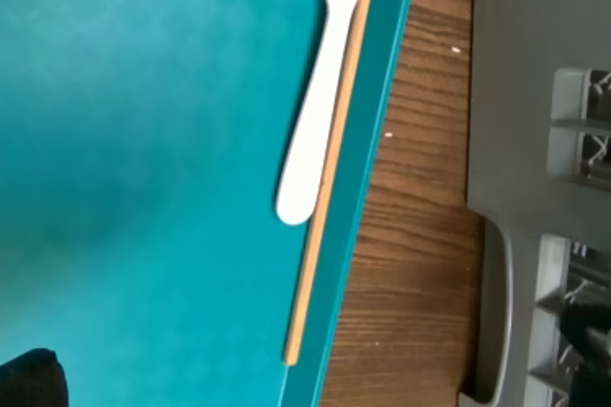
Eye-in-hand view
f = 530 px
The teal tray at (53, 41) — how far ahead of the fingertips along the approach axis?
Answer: About 0.123 metres
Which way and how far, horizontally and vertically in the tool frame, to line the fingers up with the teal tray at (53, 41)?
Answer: 0.095 metres left, 0.037 metres up
